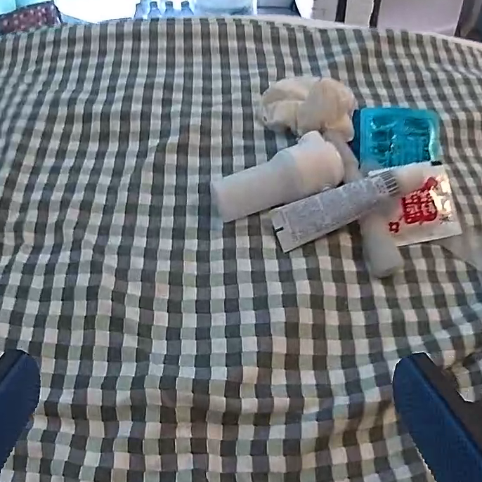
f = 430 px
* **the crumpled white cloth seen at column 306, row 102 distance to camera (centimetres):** 33.3
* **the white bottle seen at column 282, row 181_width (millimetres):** 35
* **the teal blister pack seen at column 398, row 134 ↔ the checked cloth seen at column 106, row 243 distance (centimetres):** 24.7
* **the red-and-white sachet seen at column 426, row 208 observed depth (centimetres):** 30.4
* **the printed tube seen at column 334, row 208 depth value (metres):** 0.296
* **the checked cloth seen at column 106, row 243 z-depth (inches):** 12.2
